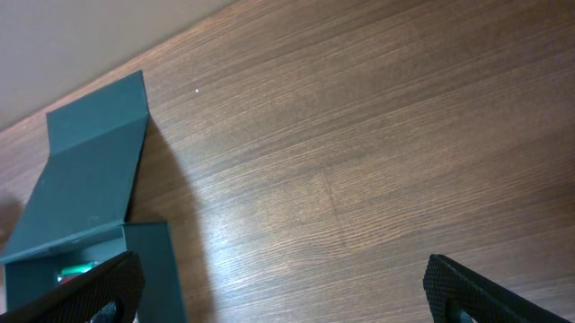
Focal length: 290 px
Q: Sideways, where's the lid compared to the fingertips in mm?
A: 274 mm left
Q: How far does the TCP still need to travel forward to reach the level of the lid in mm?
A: Around 245 mm
